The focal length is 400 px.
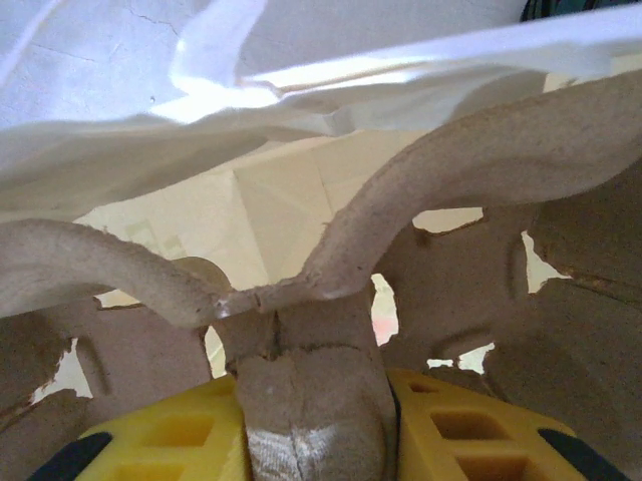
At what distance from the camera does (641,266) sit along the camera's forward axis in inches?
3.50

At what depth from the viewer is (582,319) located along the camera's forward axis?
3.96 inches

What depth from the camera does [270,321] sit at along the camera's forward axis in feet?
0.22

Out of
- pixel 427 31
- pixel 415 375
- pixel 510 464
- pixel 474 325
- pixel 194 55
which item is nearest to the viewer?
pixel 510 464

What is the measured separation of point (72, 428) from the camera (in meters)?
0.11

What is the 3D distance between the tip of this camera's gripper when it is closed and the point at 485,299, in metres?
0.05

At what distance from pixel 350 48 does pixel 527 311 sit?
0.25 meters

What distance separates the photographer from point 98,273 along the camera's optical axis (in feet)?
0.20

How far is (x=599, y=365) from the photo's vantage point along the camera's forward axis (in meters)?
0.10

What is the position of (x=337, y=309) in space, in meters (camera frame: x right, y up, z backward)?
(0.004, -0.011, -0.067)

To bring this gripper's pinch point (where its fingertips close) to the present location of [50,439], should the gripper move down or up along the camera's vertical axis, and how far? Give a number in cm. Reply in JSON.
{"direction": "down", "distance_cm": 1.9}

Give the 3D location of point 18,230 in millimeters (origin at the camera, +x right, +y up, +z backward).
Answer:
(-46, 2, -60)

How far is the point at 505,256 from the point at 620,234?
0.081ft

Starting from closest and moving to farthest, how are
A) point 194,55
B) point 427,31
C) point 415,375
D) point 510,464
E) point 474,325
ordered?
point 510,464 < point 415,375 < point 474,325 < point 427,31 < point 194,55

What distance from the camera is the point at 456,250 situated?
0.10 metres

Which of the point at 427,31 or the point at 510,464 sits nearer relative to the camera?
the point at 510,464

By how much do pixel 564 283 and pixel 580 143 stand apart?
57 mm

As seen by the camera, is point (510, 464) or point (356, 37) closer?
point (510, 464)

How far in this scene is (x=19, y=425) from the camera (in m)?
0.10

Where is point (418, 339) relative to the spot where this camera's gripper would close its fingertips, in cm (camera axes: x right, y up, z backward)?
(2.5, 1.0, -1.0)

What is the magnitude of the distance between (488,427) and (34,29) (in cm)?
43.8

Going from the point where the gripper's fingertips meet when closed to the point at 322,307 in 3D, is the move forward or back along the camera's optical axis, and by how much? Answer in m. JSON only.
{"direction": "back", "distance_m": 0.025}

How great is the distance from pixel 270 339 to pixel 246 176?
0.809 feet

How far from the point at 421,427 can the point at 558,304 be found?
0.07 meters

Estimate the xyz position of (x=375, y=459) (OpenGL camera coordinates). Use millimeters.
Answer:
(10, -35, -63)

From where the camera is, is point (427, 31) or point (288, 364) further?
point (427, 31)

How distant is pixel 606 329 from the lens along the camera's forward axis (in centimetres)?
9.6
